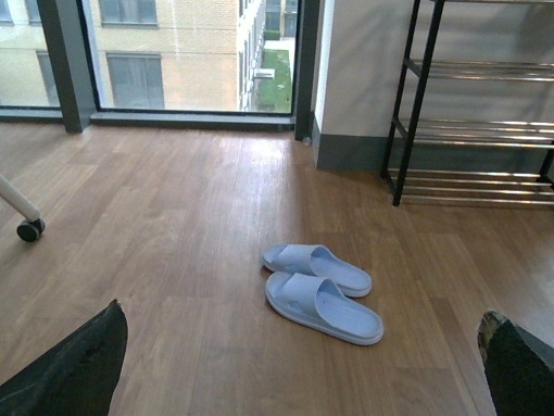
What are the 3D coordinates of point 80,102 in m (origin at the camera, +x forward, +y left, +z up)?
(1.648, 0.754, 0.405)

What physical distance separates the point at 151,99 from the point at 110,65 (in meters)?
0.203

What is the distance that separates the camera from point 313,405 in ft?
2.079

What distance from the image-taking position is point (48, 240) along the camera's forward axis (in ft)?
3.232

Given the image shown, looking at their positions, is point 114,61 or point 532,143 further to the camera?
point 114,61

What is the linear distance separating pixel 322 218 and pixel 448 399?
544mm

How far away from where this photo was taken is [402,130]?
4.011 ft

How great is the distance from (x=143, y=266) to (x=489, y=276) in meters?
0.725

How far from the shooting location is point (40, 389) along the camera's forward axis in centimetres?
6.8

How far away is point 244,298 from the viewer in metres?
0.829

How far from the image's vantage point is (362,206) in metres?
1.163

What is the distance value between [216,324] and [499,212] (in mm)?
815

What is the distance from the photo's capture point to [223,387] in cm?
65.4

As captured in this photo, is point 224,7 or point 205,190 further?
point 224,7

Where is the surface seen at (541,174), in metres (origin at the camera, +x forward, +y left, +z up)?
(1.363, -0.813, 0.102)

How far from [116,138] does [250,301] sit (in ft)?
3.379

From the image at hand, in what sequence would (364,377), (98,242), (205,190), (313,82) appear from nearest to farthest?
1. (364,377)
2. (98,242)
3. (205,190)
4. (313,82)

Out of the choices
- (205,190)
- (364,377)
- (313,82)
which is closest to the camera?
(364,377)

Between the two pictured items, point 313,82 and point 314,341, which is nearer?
point 314,341

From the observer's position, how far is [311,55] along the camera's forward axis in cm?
150.8

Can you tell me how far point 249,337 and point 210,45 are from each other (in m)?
1.278

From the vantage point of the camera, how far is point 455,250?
39.05 inches

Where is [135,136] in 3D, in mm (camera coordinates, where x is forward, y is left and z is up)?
(1608, 530, 267)
